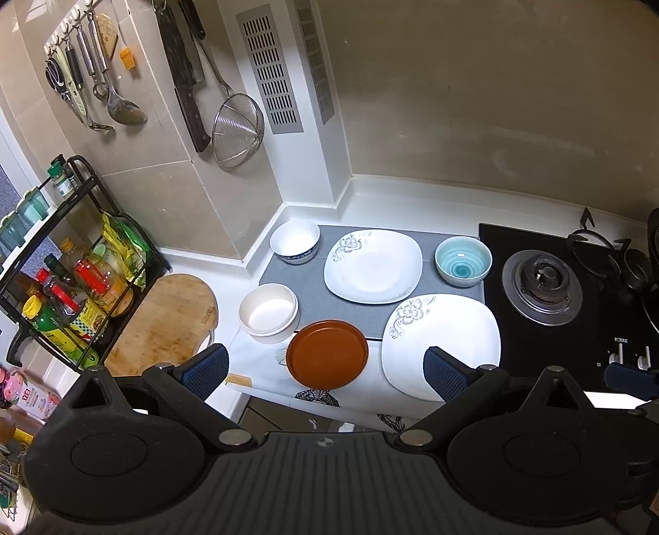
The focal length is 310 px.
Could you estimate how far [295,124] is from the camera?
62.2 centimetres

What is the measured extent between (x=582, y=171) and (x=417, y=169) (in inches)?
18.08

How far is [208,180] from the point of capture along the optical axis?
54.7cm

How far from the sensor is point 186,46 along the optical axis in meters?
0.39

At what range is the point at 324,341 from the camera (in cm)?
58.3

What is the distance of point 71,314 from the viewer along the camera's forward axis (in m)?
0.55

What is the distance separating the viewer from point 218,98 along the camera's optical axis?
19.50 inches

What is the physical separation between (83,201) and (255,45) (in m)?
0.61

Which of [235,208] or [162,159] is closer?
[162,159]

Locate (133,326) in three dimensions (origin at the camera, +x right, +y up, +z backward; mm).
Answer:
(-502, -128, -693)

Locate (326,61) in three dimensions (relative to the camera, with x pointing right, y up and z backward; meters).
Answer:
(0.002, 0.491, -0.582)

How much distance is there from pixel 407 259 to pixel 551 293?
32.7 centimetres

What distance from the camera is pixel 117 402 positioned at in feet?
0.22

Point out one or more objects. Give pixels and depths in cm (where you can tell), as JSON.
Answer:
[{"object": "white flowered square plate", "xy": [372, 265], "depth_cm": 67.8}, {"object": "blue band", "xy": [294, 240]}, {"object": "round wooden board", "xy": [164, 325], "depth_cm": 67.7}, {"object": "strainer", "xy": [237, 131], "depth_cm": 52.9}, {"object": "teal bowl", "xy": [463, 261], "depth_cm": 62.8}, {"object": "brown round plate", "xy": [327, 354], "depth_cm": 56.5}]

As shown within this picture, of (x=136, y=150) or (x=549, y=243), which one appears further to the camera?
(x=549, y=243)

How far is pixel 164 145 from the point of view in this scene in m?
0.48

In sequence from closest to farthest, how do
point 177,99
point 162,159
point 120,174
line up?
point 177,99, point 162,159, point 120,174

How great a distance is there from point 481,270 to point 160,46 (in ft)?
2.42
